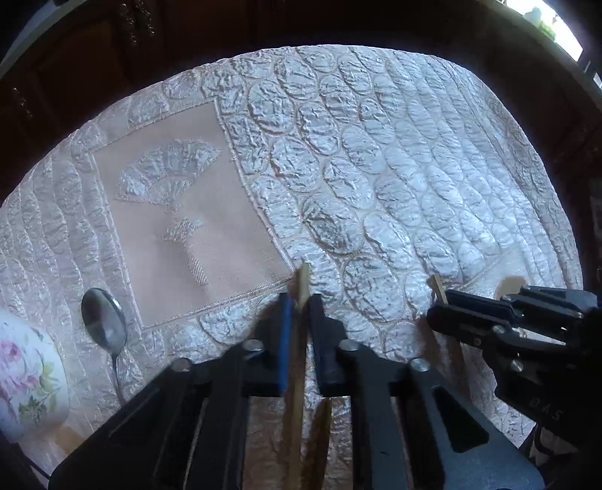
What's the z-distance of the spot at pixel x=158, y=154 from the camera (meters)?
0.126 meters
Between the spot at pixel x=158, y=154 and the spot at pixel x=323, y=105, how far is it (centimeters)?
12.4 centimeters
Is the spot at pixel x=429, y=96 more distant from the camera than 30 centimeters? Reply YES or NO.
NO
